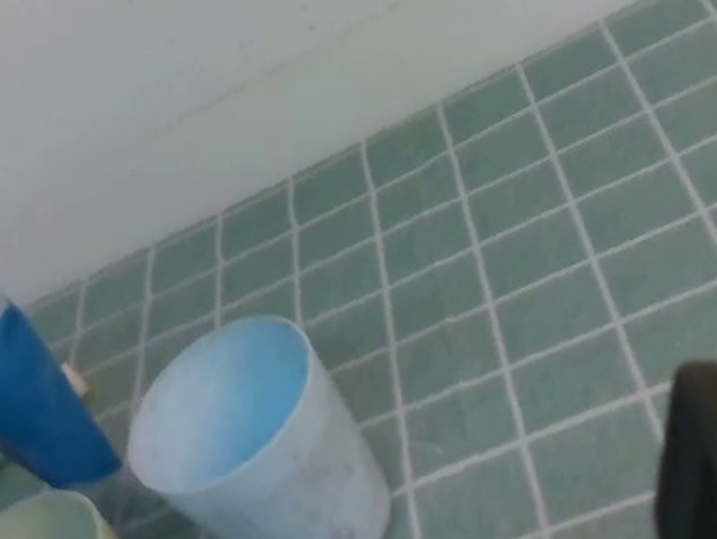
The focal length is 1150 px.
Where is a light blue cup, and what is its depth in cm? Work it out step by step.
Pixel: (246, 435)
Opposite edges: (179, 509), (349, 412)
Size in the image = √((349 - 179)² + (509 - 412)²) = 196 px
Real size ≈ 7.0 cm
Depth = focal length · real size / size in the image = 1150 · 7.0 / 196 = 41.1 cm
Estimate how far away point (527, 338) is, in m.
0.462
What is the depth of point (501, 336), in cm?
47.0
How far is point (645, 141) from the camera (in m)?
0.511
